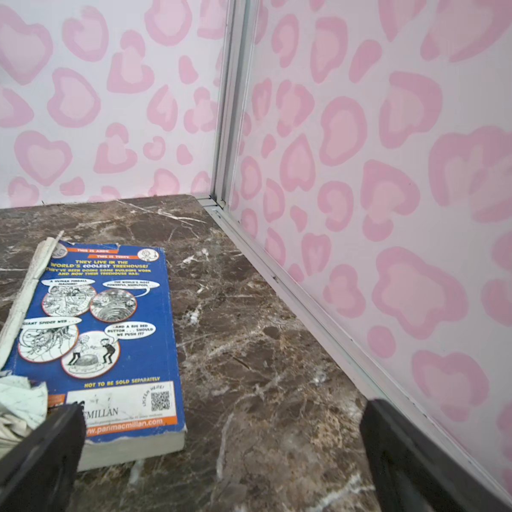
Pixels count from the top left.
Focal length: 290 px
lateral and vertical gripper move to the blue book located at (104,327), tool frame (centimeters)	left: 9.1, down: 6.0
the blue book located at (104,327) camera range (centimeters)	22.7
